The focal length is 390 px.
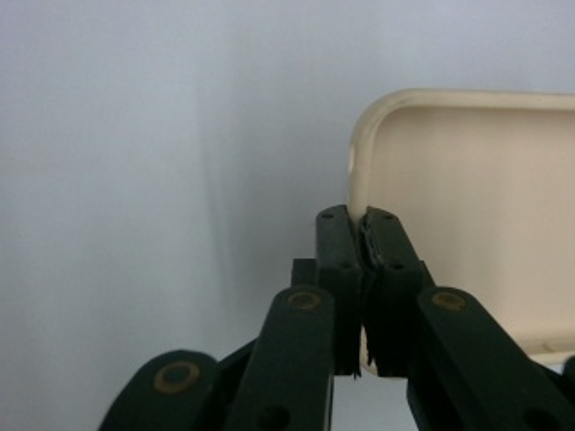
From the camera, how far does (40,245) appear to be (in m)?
0.141

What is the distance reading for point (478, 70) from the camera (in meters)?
0.179

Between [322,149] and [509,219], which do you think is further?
[322,149]

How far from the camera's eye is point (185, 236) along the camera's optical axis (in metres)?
0.151

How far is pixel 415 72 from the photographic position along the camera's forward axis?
0.563 ft

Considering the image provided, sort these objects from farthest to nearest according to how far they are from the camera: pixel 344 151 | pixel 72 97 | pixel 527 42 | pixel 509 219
pixel 527 42 → pixel 344 151 → pixel 72 97 → pixel 509 219

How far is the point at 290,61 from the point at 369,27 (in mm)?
40

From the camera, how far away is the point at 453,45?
0.576 feet

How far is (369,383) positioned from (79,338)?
0.114m

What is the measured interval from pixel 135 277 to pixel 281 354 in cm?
10.5

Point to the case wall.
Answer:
(358, 184)

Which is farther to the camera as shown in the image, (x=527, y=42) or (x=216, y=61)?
(x=527, y=42)

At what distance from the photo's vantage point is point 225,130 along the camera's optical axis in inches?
6.06

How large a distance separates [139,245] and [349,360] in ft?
0.333

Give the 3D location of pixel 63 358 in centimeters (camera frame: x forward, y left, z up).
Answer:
(14.3, 7.8, -5.0)

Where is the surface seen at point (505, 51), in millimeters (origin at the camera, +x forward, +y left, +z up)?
(182, -107, 81)

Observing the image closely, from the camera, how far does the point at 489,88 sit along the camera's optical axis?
0.184 metres

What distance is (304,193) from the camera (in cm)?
16.1
